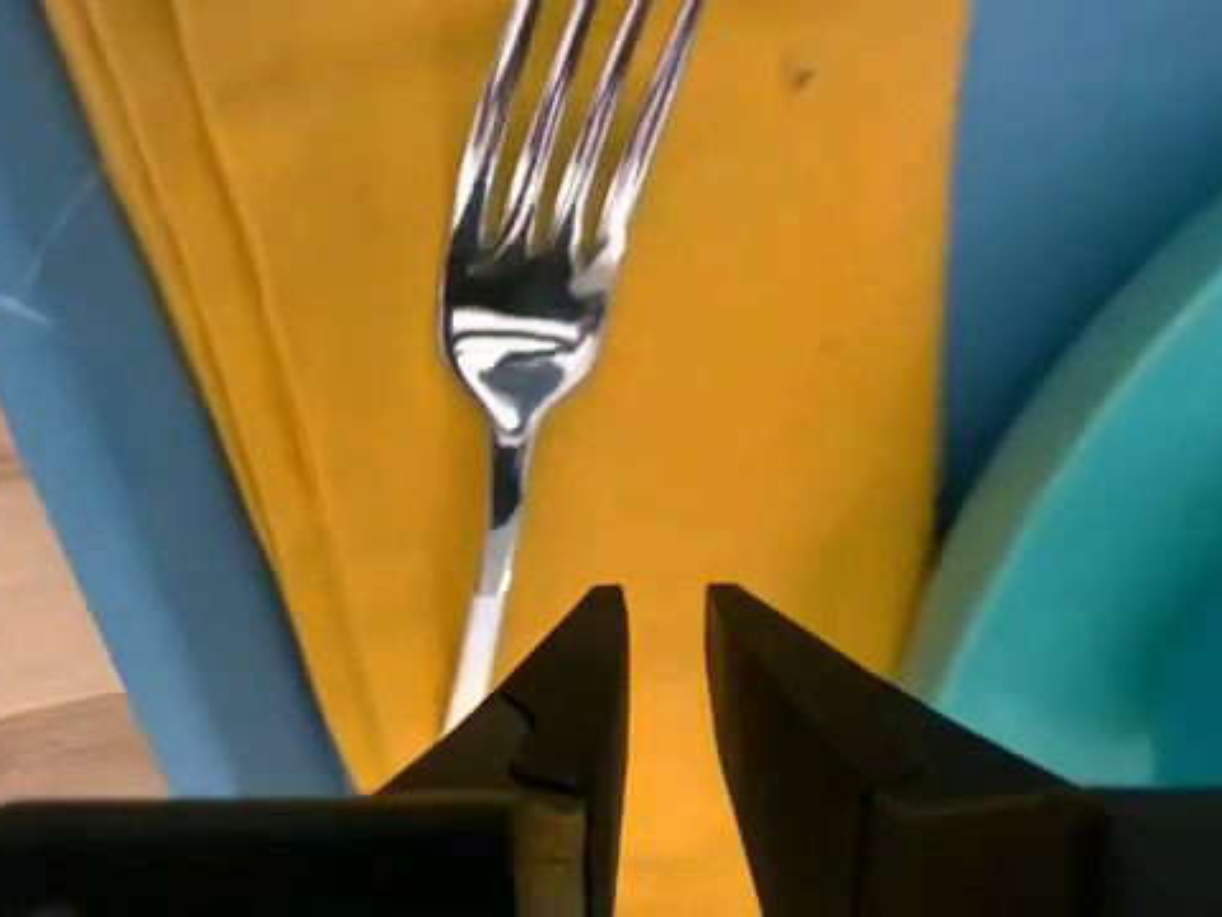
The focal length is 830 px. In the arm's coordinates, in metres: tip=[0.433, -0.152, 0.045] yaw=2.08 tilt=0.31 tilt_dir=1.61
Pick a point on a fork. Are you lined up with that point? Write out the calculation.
Fork: at (528, 281)
Where the gripper would land: (574, 471)
Error right in the picture ≈ -0.007 m
Error up in the picture ≈ 0.035 m
Picture right, in the arm's axes = (cos(yaw), sin(yaw)) = (cos(2.08), sin(2.08)) = (-0.487, 0.873)
Picture up, in the arm's axes = (-sin(yaw), cos(yaw)) = (-0.873, -0.487)
Move = error right * picture right + error up * picture up = -0.007 * (-0.487, 0.873) + 0.035 * (-0.873, -0.487) = (-0.027, -0.023) m
Goal = tip + move = (0.433, -0.152) + (-0.027, -0.023) = (0.406, -0.175) m
Length of the move = sqrt((-0.027)^2 + (-0.023)^2) = 0.035 m
Lined up (within 0.02 m)? 0.035 >= 0.02, so no
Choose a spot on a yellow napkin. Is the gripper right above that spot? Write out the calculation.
Yellow napkin: at (737, 454)
Where the gripper would land: (574, 471)
Error right in the picture ≈ 0.030 m
Error up in the picture ≈ 0.000 m
Picture right, in the arm's axes = (cos(yaw), sin(yaw)) = (cos(2.08), sin(2.08)) = (-0.487, 0.873)
Picture up, in the arm's axes = (-sin(yaw), cos(yaw)) = (-0.873, -0.487)
Move = error right * picture right + error up * picture up = 0.030 * (-0.487, 0.873) + 0.000 * (-0.873, -0.487) = (-0.015, 0.026) m
Goal = tip + move = (0.433, -0.152) + (-0.015, 0.026) = (0.418, -0.126) m
Length of the move = sqrt((-0.015)^2 + 0.026^2) = 0.030 m
Lined up (within 0.02 m)? 0.030 >= 0.02, so no
